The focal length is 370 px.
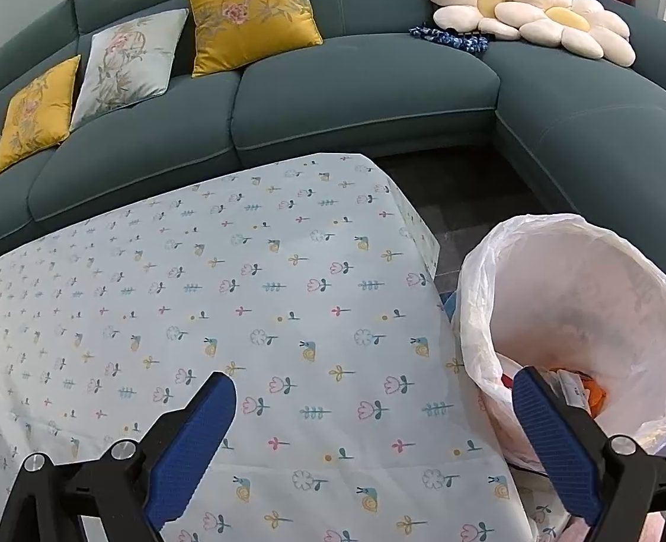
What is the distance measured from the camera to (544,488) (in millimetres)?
252

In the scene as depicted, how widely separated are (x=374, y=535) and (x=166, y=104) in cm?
106.6

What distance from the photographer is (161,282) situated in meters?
0.397

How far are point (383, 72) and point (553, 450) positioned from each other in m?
0.922

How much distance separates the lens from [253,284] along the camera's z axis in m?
0.375

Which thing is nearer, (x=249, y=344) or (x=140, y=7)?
(x=249, y=344)

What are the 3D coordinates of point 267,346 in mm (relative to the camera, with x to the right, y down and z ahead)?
(-60, 68, 325)

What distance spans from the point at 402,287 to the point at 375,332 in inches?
2.14

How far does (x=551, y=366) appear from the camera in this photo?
45.0cm

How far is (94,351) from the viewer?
13.62 inches

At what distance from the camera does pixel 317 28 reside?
3.270ft

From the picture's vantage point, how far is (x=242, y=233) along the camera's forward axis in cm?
42.8

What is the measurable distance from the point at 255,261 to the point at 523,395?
1.090 feet

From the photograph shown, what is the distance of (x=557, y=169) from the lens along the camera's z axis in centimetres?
61.4

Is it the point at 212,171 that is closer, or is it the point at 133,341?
the point at 133,341

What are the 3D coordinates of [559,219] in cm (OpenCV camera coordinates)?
(23.5, -5.5, 32.7)

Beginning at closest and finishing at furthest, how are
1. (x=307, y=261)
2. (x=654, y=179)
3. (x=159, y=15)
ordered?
1. (x=307, y=261)
2. (x=654, y=179)
3. (x=159, y=15)

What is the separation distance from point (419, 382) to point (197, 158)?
0.769 metres

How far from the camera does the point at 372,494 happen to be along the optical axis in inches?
9.07

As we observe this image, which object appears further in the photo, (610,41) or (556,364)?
(610,41)

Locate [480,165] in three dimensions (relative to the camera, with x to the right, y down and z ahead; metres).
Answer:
(0.500, -0.364, 1.145)

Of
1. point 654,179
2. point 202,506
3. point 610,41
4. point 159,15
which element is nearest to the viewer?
point 202,506

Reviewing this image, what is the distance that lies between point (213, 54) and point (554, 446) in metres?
1.252
